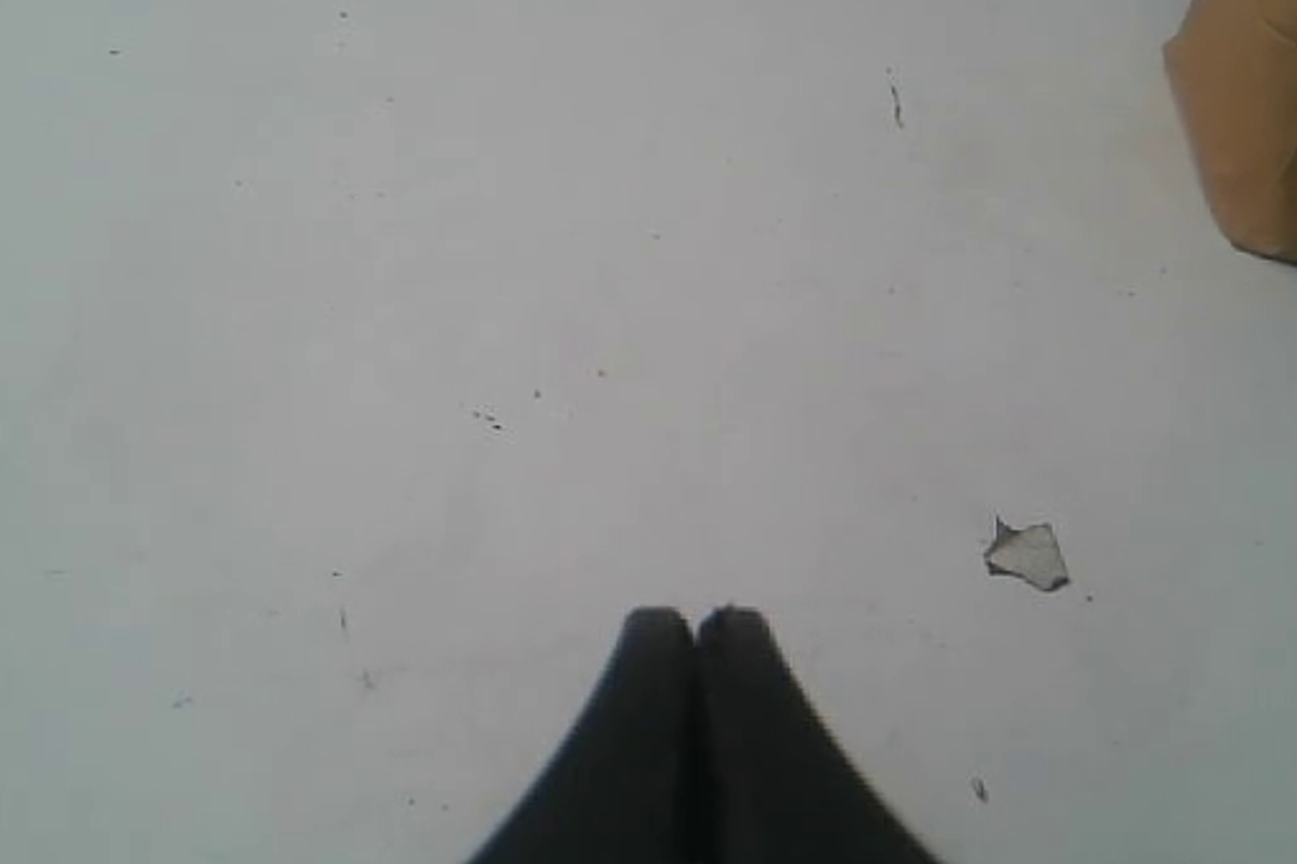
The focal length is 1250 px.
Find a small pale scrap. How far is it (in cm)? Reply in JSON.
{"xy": [1023, 551], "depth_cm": 30.9}
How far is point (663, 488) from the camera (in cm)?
30.7
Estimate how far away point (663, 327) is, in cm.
35.2
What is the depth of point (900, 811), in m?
0.251
